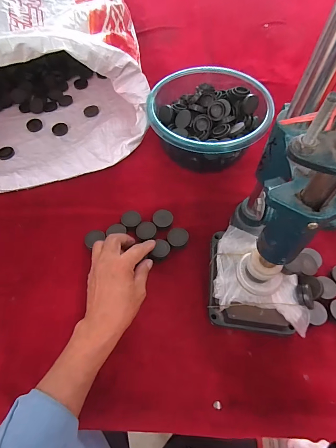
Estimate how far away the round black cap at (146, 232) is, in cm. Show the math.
Opposite edges: (135, 231), (156, 231)
True size ≈ 3.5 cm
Apparent size = 156 - 135 = 21 px
Focal length ≈ 290 px
Depth = focal length * true size / apparent size = 290 * 3.5 / 21 = 48.3 cm
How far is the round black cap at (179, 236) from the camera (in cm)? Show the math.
Opposite edges: (166, 237), (189, 237)
True size ≈ 3.6 cm
Apparent size = 189 - 166 = 23 px
Depth = focal length * true size / apparent size = 290 * 3.6 / 23 = 45.4 cm
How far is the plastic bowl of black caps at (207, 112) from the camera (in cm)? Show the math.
Opposite edges: (147, 114), (274, 114)
True size ≈ 23.6 cm
Apparent size = 274 - 147 = 127 px
Depth = focal length * true size / apparent size = 290 * 23.6 / 127 = 53.9 cm
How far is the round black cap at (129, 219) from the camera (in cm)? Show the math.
Opposite edges: (120, 219), (141, 219)
True size ≈ 3.5 cm
Apparent size = 141 - 120 = 21 px
Depth = focal length * true size / apparent size = 290 * 3.5 / 21 = 48.3 cm
